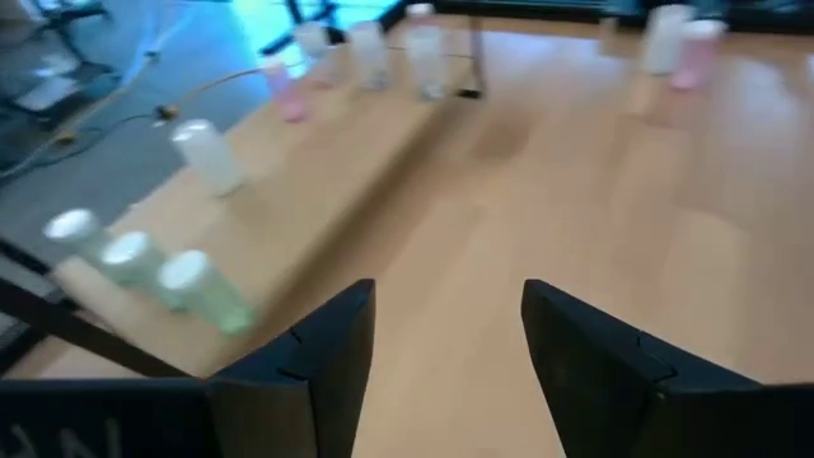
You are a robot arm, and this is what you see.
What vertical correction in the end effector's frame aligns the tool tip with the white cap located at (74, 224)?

You'd move 34 millimeters down.

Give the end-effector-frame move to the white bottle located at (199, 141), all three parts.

184 millimeters left, 11 millimeters up and 243 millimeters forward.

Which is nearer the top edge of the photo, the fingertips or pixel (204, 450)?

The fingertips are nearer the top of the photo than pixel (204, 450).

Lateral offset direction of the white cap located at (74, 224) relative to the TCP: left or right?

From what I can see, left.

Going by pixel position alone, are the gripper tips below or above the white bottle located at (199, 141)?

The gripper tips appear below the white bottle located at (199, 141) in the photo.

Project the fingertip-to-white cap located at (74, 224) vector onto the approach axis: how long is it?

It's 165 millimeters.

